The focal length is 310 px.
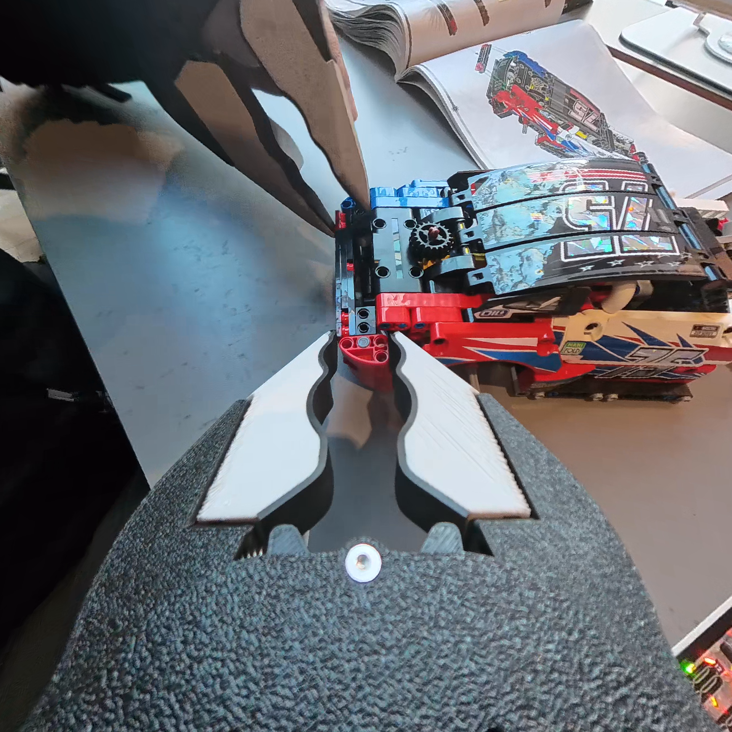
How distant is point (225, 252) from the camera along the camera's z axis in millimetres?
219

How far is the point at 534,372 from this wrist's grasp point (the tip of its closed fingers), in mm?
86

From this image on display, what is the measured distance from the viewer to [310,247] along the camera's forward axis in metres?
0.222

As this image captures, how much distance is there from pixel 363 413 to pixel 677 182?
1.051 feet

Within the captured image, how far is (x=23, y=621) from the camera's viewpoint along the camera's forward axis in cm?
19.4

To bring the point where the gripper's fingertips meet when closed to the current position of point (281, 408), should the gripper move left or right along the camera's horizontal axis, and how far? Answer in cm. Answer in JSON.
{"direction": "left", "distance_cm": 2.4}

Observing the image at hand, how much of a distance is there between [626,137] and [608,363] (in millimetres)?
269

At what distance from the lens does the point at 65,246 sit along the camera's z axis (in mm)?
220

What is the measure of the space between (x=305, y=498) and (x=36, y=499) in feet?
0.763

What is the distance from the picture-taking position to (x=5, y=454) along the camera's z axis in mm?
173

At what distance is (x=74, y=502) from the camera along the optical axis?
21.1cm

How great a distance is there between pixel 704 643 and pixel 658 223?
17.9 centimetres

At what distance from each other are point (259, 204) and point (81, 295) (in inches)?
5.38

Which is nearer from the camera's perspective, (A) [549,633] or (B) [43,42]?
(A) [549,633]

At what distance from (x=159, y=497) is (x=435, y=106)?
38.4cm

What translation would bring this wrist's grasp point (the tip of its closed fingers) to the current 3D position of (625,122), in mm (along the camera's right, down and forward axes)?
(241, -211, 131)

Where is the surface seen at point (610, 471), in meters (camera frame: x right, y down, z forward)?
(0.127, 0.054, 0.159)

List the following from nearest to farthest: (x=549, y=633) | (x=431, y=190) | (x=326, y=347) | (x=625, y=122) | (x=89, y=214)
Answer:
(x=549, y=633), (x=326, y=347), (x=431, y=190), (x=89, y=214), (x=625, y=122)

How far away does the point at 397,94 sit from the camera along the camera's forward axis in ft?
1.011

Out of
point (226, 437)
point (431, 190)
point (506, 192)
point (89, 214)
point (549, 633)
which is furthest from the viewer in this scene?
point (89, 214)

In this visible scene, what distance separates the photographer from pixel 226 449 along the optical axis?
3.03 inches

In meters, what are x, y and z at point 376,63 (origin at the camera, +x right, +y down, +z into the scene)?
(0.012, -0.329, 0.333)

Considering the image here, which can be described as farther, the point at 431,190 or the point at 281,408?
the point at 431,190

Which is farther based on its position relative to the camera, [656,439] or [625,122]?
[625,122]

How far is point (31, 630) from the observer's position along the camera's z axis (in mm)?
197

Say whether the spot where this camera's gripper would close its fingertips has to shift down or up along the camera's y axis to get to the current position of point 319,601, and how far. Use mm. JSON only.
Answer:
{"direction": "down", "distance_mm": 50}

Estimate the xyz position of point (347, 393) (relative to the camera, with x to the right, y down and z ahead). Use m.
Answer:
(-0.010, 0.016, 0.175)
